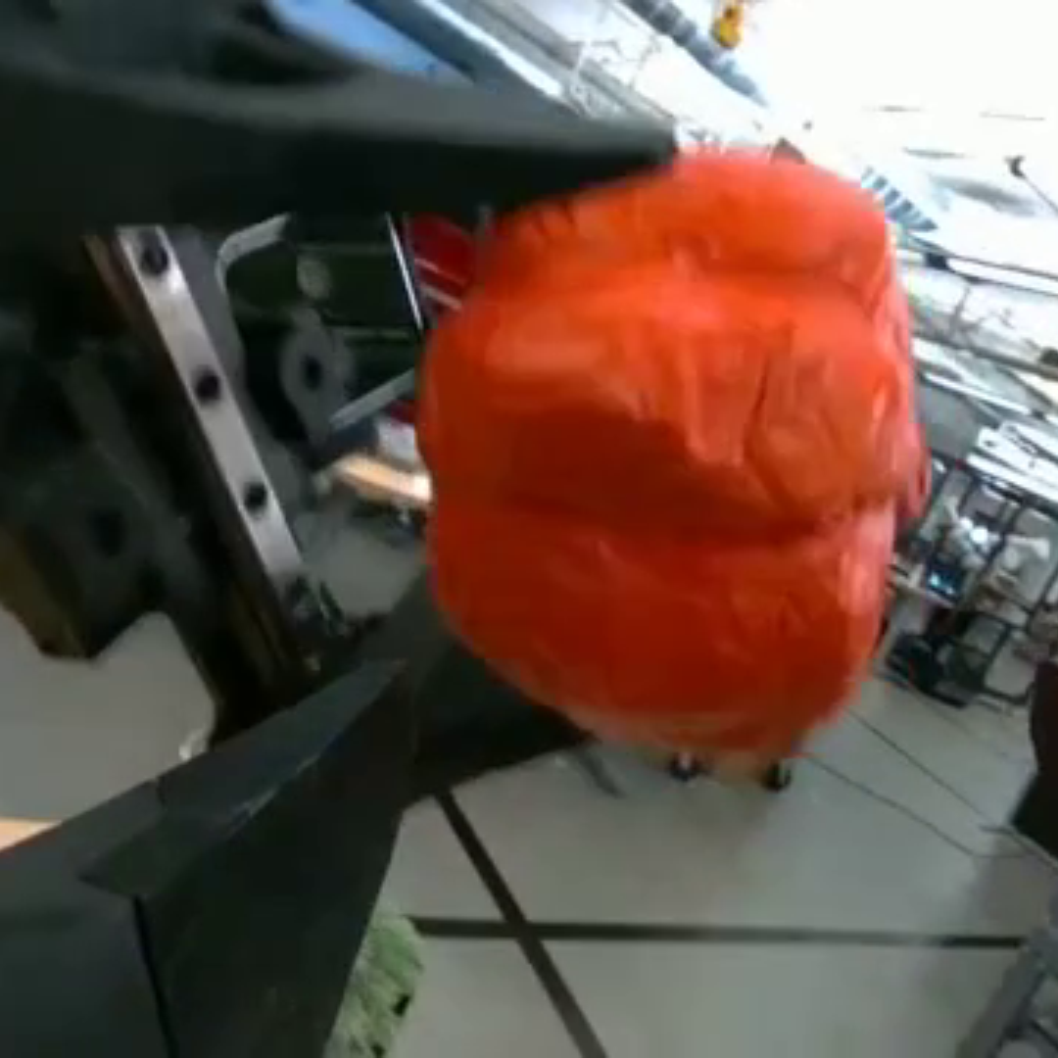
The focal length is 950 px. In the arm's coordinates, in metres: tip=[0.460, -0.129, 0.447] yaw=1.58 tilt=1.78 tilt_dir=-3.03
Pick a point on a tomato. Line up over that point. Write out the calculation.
Tomato: pixel (671, 456)
Spot straight below the gripper: (721, 696)
Offset right in the image ≈ -0.017 m
Offset up in the image ≈ -0.001 m
Image right, in the arm's axes = (cos(yaw), sin(yaw)) = (cos(1.58), sin(1.58)) = (-0.009, 1.000)
Image up, in the arm's axes = (-sin(yaw), cos(yaw)) = (-1.000, -0.009)
Move = offset right × image right + offset up × image up = -0.017 × (-0.009, 1.000) + (-0.001) × (-1.000, -0.009) = (0.001, -0.017) m
New position = tip + move = (0.460, -0.129) + (0.001, -0.017) = (0.461, -0.146) m
Length of the move = √(0.001² + (-0.017)²) = 0.017 m
Already lined up (within 0.02 m)? 0.017 < 0.02, so yes
